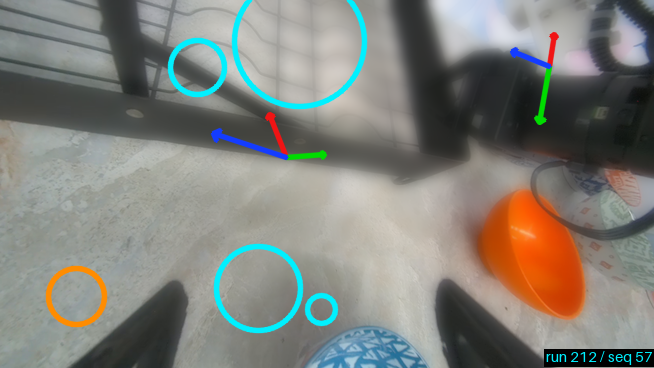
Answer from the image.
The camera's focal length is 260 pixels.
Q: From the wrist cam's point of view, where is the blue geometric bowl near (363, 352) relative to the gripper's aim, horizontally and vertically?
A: 32mm to the right and 83mm down
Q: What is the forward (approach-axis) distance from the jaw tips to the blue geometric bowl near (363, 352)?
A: 24mm
